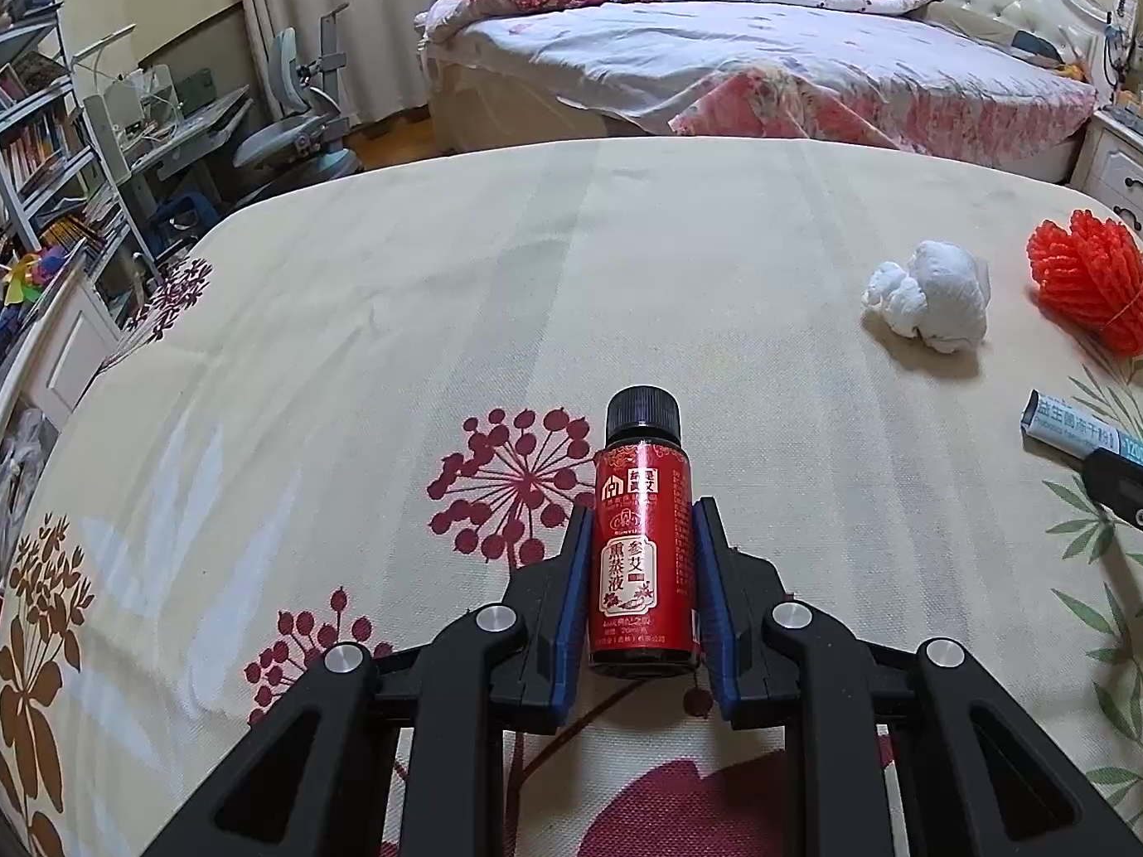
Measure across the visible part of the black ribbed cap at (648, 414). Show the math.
Physical size ≈ 1.8 cm
Edges: (607, 414), (679, 415)
Size in the image = √((679 − 607)² + (415 − 414)²) = 72 px
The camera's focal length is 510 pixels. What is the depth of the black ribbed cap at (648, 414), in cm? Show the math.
Depth = focal length × physical size / size in the image = 510 × 1.8 / 72 = 12.8 cm
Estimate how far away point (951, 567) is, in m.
0.118
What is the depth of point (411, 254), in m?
0.226
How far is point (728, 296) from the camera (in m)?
0.194
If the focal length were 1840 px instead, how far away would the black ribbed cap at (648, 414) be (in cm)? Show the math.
Depth = focal length × physical size / size in the image = 1840 × 1.8 / 72 = 46.0 cm
